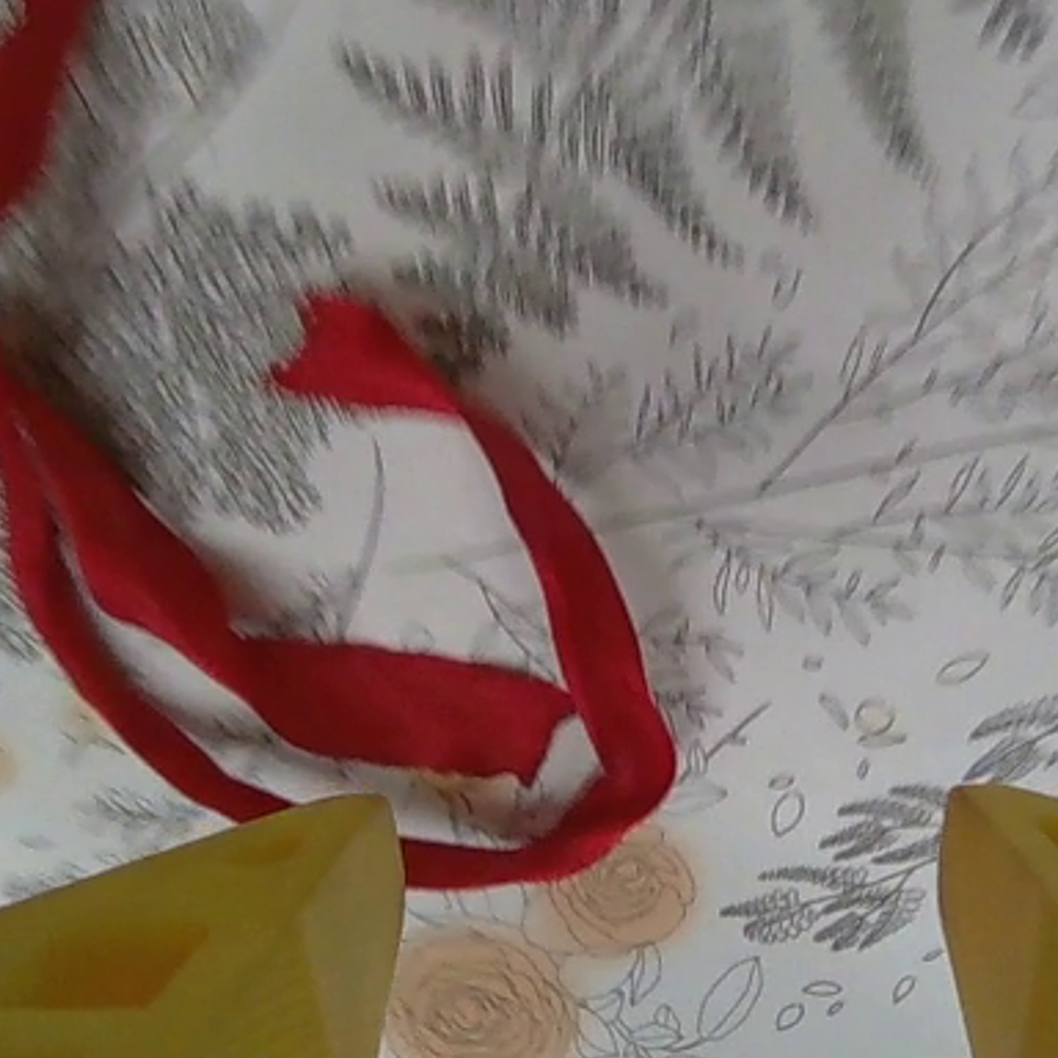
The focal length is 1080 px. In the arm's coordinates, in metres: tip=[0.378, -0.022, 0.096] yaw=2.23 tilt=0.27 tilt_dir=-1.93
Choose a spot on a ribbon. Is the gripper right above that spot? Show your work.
Ribbon: pixel (320, 698)
Spot straight below the gripper: (739, 549)
Gap right in the image ≈ -0.073 m
Gap up in the image ≈ -0.028 m
Image right, in the arm's axes = (cos(yaw), sin(yaw)) = (cos(2.23), sin(2.23)) = (-0.612, 0.790)
Image up, in the arm's axes = (-sin(yaw), cos(yaw)) = (-0.790, -0.612)
Move = gap right * image right + gap up * image up = -0.073 * (-0.612, 0.790) + (-0.028) * (-0.790, -0.612) = (0.067, -0.041) m
New position = tip + move = (0.378, -0.022) + (0.067, -0.041) = (0.445, -0.063) m
Distance to move = sqrt(0.067^2 + (-0.041)^2) = 0.079 m
Lined up (within 0.02 m)? 0.079 >= 0.02, so no
